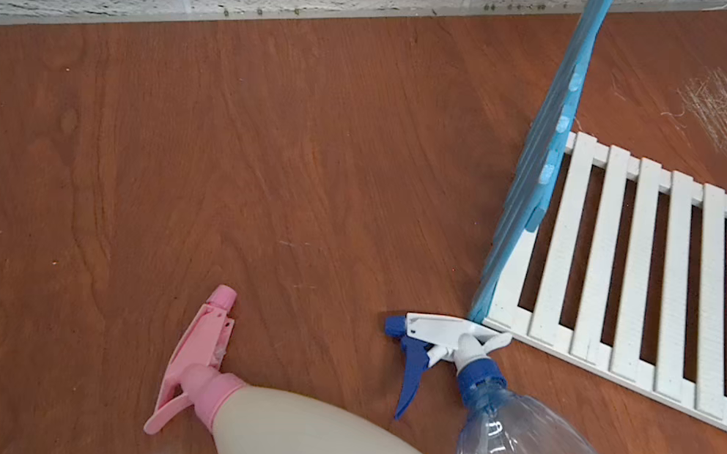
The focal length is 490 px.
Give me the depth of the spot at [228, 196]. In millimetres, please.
416 mm
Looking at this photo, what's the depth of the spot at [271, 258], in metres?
0.389 m
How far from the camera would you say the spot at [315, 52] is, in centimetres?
50.6 cm
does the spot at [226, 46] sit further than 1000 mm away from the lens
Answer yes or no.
no
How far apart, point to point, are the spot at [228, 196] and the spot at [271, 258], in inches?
2.6 in
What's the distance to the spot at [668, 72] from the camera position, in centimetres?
51.8 cm
